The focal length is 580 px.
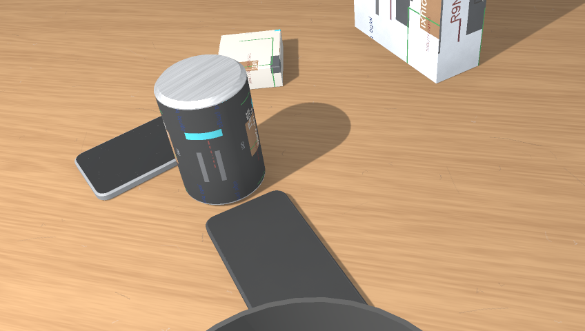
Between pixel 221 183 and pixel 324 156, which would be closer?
pixel 221 183

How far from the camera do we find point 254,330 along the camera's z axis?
0.312 meters

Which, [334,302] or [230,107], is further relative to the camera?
[230,107]

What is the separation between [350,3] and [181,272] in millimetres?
454

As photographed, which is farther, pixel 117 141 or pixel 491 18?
pixel 491 18

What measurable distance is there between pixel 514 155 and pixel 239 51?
0.311 meters

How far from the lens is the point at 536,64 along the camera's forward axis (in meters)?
0.605

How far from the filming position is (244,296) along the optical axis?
418 millimetres

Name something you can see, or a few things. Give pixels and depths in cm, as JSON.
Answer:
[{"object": "can", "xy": [212, 127], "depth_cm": 44.2}, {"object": "phone", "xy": [276, 253], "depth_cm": 44.3}, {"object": "box", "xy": [256, 56], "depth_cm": 63.1}]

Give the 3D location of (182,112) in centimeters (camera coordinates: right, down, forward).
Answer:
(-8.2, -3.9, 43.3)

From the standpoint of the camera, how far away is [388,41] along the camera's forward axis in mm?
651

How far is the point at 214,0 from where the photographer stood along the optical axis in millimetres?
807

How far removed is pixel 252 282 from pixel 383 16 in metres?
0.354

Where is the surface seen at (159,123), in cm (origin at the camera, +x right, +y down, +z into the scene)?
(-13.5, -4.3, 58.8)

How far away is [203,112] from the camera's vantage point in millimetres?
432

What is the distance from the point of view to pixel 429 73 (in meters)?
0.602

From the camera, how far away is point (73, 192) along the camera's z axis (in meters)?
0.536

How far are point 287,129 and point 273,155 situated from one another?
0.040 metres
